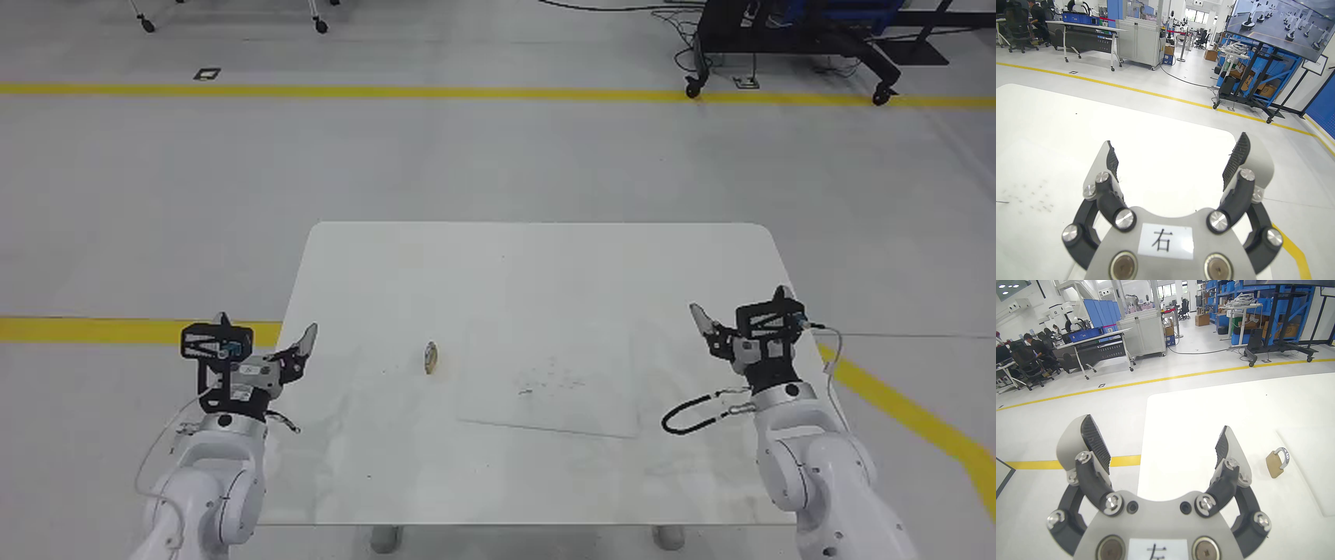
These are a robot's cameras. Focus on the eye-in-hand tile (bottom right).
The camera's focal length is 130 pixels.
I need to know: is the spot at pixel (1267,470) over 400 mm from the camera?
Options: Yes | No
No
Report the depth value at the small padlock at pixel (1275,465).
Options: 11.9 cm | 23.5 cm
23.5 cm
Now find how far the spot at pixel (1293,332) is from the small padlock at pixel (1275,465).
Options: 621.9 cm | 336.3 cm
336.3 cm
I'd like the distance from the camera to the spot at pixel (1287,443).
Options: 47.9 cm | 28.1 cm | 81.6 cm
28.1 cm
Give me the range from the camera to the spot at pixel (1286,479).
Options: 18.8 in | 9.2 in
9.2 in
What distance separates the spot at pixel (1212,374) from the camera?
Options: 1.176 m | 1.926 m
1.926 m
